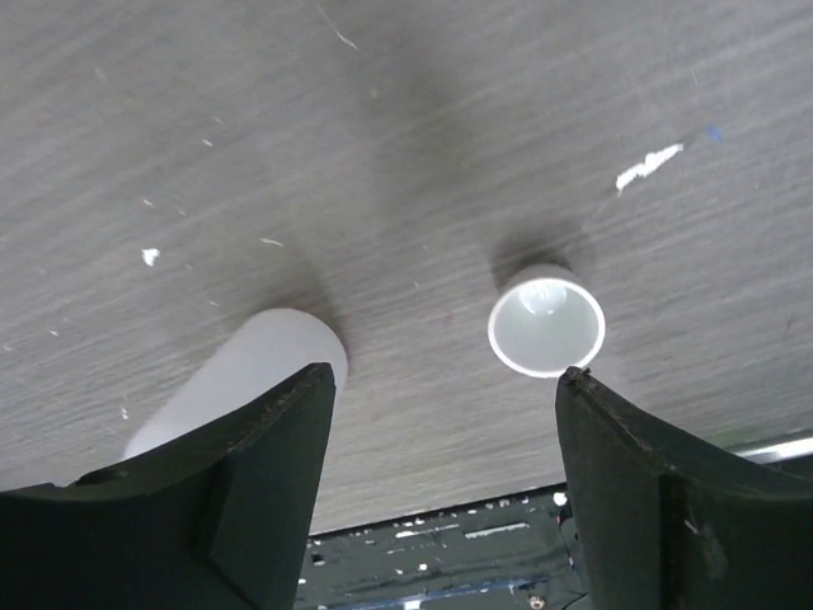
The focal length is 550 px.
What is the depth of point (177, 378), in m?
0.300
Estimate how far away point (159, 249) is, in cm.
26.7
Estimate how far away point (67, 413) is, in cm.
32.1
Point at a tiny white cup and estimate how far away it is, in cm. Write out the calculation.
Position in the image: (546, 318)
Edges: (506, 286), (585, 365)
Size in the image = √((585 - 506)² + (365 - 286)²) = 112 px
Physical size ≈ 4.6 cm
Distance = focal length · physical size / size in the image = 550 · 4.6 / 112 = 22.6 cm
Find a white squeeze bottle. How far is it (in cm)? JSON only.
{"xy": [285, 339], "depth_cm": 24.9}
